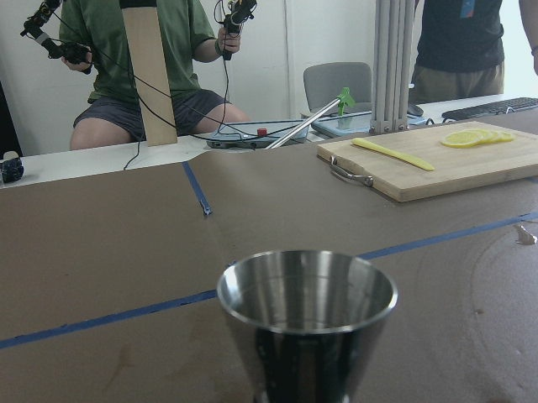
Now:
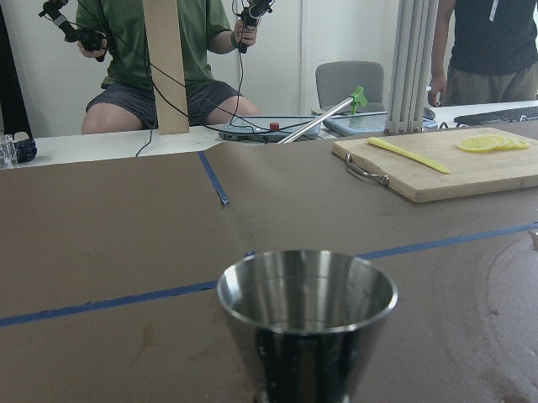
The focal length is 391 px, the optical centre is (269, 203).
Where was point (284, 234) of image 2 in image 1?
[267, 242]
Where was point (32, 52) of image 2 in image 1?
[18, 71]
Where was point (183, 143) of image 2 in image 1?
[171, 153]
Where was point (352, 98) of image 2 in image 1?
[339, 99]
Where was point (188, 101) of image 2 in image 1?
[176, 111]
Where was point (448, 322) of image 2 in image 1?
[432, 325]
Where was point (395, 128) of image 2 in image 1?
[380, 128]
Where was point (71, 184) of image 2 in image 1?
[53, 202]
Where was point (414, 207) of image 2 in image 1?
[399, 207]
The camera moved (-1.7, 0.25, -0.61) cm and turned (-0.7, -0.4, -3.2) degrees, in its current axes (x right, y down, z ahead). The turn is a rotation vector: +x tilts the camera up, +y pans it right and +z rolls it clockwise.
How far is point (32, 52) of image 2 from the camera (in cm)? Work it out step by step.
Match in image 1: (18, 71)
Lens distortion: small
With the camera's turn undone = (18, 71) rotated by (0.7, 0.4, 3.2) degrees = (29, 52)
Shift in x = 29 − 32 = -3 px, too small to triangulate
Estimated depth ≈ 208.0 cm
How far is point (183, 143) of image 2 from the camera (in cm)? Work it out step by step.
Match in image 1: (171, 153)
Lens distortion: small
With the camera's turn undone = (171, 153) rotated by (0.7, 0.4, 3.2) degrees = (177, 143)
Shift in x = 177 − 183 = -6 px, too small to triangulate
Estimated depth ≈ 112.6 cm
